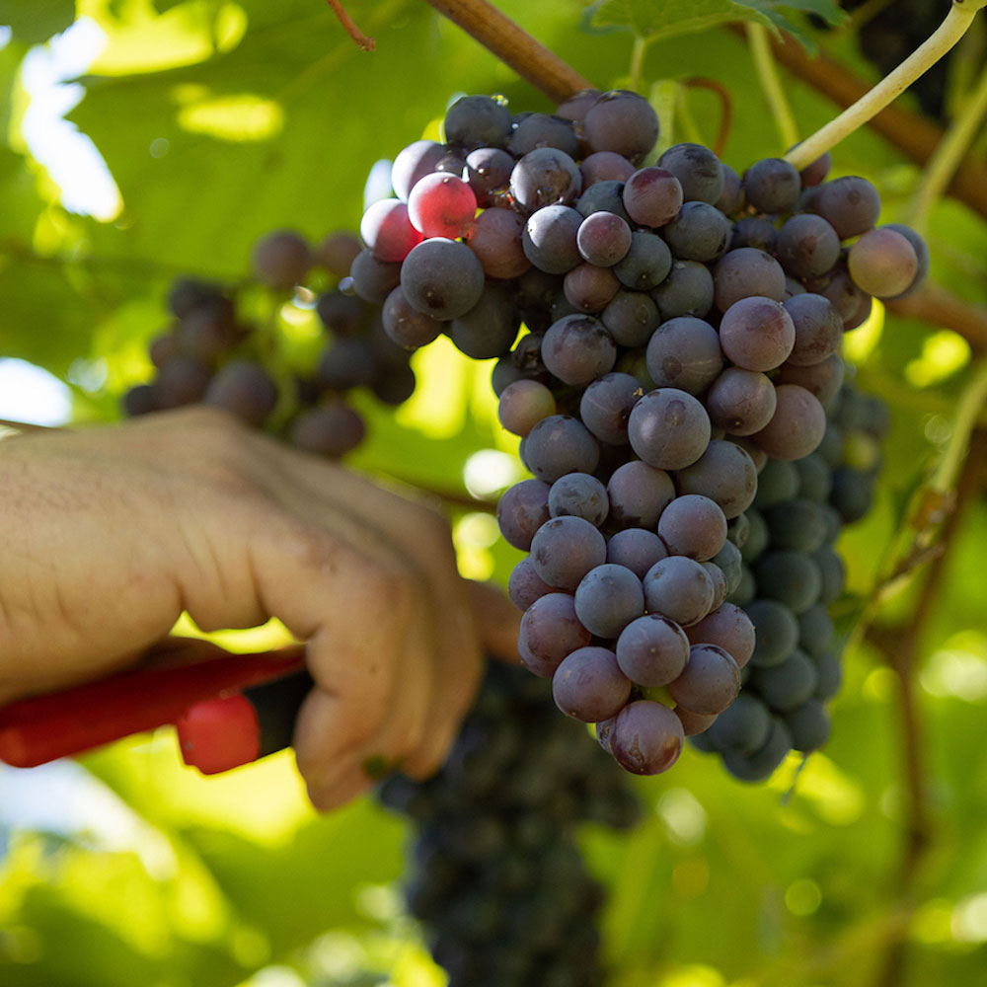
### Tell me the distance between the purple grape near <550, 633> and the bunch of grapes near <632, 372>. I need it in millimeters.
68 mm.

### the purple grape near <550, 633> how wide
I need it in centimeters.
1.9 cm.

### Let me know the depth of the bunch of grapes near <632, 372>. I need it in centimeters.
35.1 cm.

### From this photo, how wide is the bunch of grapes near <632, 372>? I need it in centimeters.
12.0 cm.

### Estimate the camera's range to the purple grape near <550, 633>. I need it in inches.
12.7 in.

